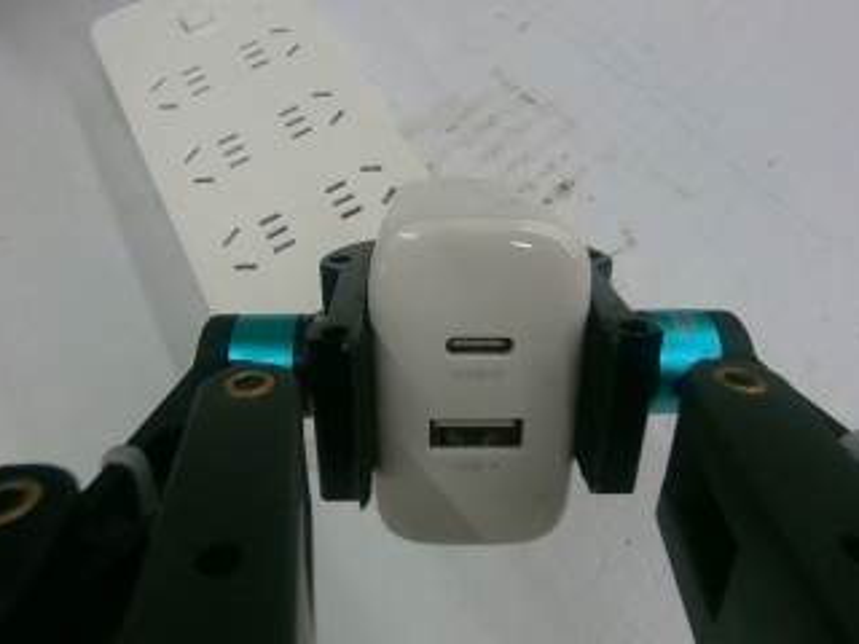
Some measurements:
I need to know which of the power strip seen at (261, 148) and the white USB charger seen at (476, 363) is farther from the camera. power strip
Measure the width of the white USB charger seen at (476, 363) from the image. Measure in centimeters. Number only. 3.2
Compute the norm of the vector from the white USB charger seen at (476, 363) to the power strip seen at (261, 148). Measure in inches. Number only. 6.1
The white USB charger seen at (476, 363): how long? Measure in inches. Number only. 2.4
